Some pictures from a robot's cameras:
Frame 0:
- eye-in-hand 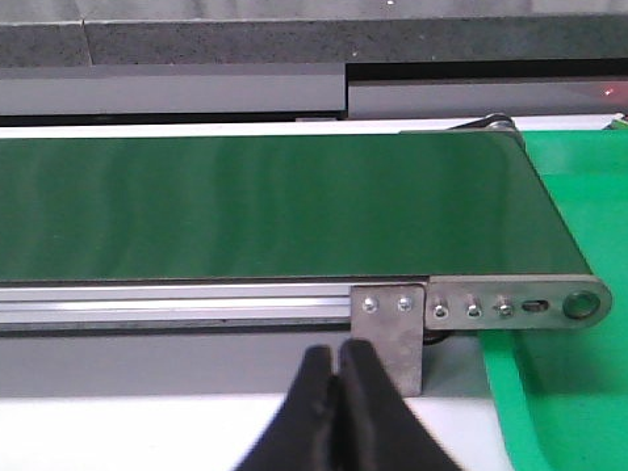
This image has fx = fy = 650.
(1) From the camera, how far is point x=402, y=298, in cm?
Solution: 28.9 cm
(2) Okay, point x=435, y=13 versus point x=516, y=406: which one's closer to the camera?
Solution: point x=516, y=406
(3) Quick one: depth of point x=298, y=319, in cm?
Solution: 30.0 cm
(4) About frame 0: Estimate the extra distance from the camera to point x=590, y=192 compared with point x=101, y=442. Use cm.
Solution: 16.8 cm
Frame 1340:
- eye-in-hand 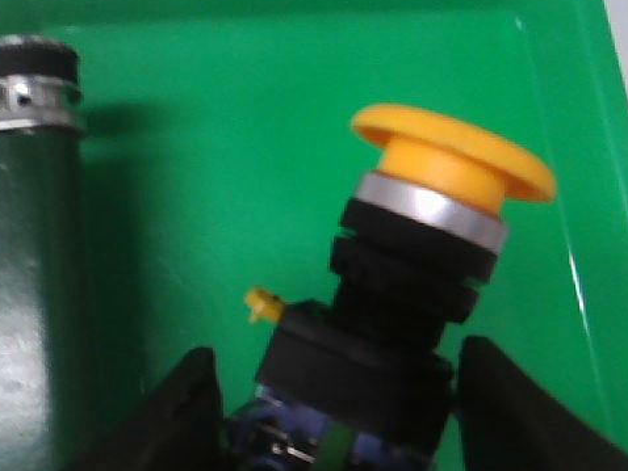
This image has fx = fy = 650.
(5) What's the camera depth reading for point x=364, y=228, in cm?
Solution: 10.4 cm
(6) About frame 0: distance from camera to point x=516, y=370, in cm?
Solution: 29.2 cm
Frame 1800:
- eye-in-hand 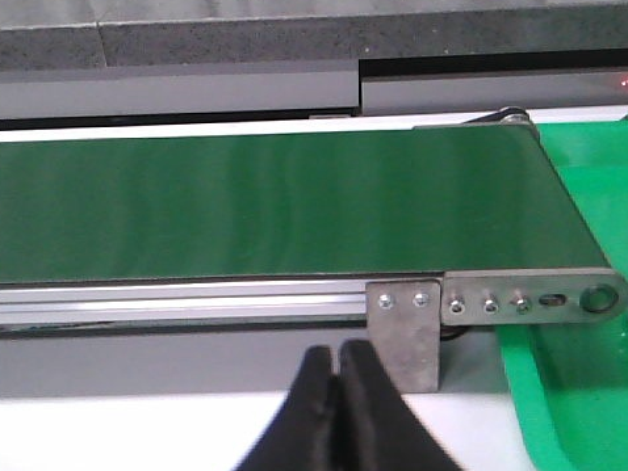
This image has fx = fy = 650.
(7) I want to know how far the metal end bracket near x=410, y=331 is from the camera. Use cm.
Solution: 30.0 cm
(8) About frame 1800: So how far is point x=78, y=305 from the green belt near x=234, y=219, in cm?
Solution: 8.4 cm
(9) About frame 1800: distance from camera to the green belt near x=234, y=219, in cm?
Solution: 33.4 cm
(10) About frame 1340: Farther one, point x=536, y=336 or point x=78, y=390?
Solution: point x=536, y=336
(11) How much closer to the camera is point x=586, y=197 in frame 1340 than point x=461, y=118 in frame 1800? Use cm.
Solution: 29.6 cm
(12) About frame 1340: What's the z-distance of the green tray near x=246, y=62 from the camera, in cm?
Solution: 27.2 cm
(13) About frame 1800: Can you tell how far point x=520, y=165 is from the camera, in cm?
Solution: 36.4 cm
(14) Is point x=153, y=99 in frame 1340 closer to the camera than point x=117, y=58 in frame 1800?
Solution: yes
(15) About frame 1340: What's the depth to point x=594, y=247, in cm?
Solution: 27.6 cm
